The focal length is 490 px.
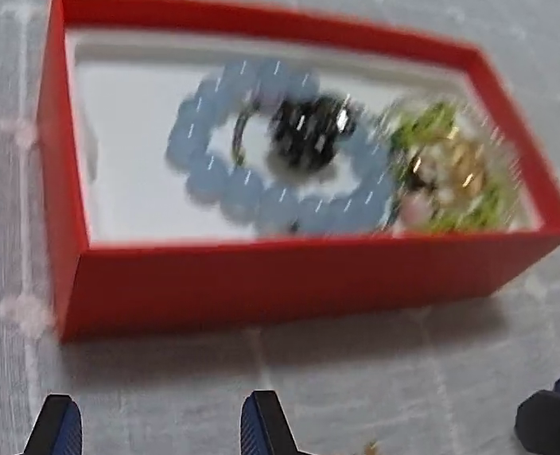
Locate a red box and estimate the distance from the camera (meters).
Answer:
[279, 284], 0.162 meters

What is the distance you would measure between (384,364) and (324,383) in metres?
0.027

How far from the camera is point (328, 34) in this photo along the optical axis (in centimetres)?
20.9

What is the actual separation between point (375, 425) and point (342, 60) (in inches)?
5.24

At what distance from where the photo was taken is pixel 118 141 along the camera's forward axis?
16.2 centimetres

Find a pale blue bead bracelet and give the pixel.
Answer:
(208, 161)

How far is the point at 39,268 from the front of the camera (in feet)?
0.552

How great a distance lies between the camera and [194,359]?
175mm

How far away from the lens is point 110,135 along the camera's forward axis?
0.162m

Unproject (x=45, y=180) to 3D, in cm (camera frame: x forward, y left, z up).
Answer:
(17.7, 7.6, 1.6)

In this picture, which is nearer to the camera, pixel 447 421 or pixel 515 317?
pixel 447 421

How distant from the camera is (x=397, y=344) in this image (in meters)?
0.211

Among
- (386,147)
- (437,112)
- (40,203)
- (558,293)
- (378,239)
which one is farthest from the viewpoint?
(558,293)

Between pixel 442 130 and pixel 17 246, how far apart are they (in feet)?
0.534

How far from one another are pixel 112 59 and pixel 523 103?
0.284m

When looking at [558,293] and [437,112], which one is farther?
[558,293]

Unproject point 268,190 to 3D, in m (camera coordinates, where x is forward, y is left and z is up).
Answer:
(0.168, 0.003, 0.011)

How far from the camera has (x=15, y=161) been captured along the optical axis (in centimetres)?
18.3

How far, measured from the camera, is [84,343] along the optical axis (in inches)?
6.39
